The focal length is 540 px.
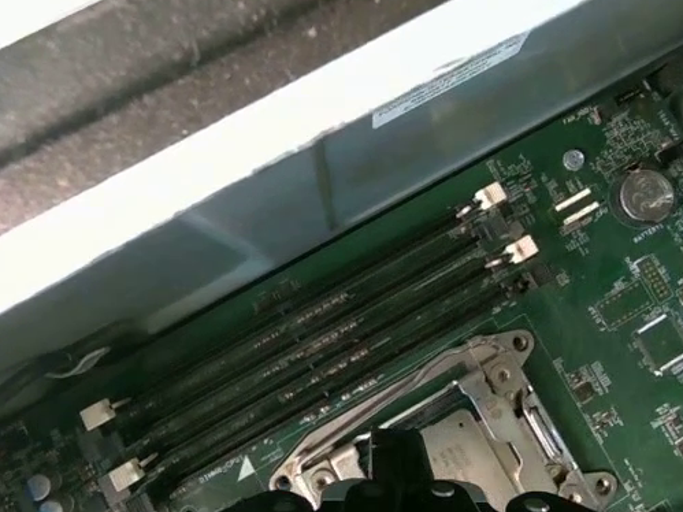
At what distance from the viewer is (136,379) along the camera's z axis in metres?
0.189

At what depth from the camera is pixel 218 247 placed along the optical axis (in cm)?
12.9

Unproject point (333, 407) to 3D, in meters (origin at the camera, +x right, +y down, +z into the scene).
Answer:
(-0.003, 0.051, 0.187)

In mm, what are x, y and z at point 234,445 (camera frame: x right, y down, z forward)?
(-36, 64, 186)

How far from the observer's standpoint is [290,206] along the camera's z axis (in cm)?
11.9

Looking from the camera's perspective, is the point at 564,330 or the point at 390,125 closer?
the point at 390,125

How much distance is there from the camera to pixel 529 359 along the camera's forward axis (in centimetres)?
18.9

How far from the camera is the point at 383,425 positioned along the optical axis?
0.182m

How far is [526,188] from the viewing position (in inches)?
7.64

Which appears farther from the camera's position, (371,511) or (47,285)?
(371,511)

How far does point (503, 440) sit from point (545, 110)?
114 millimetres

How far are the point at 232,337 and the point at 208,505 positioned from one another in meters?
0.056

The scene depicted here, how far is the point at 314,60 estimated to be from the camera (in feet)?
0.146

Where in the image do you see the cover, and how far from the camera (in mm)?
(503, 400), 179 mm

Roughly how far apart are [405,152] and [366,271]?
6.8 cm

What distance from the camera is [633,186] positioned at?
0.188 meters

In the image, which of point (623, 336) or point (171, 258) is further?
point (623, 336)

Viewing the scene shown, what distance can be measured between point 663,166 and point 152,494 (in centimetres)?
21.0
